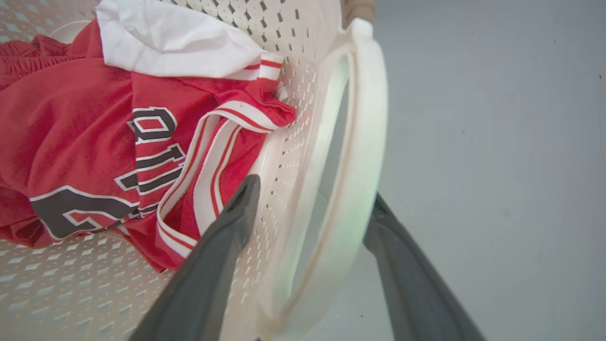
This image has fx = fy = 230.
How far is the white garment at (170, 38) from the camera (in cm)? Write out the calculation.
Actual span ≈ 13.3 cm
Edge pixels: (101, 36), (254, 41)
Span in pixels = √((254 - 101)² + (41 - 36)²) = 153 px
Distance from the camera = focal length · actual span / span in pixels = 230 · 13.3 / 153 = 20.0 cm
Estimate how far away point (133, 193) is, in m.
0.193
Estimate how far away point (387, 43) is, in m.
0.266
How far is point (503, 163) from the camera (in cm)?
26.7
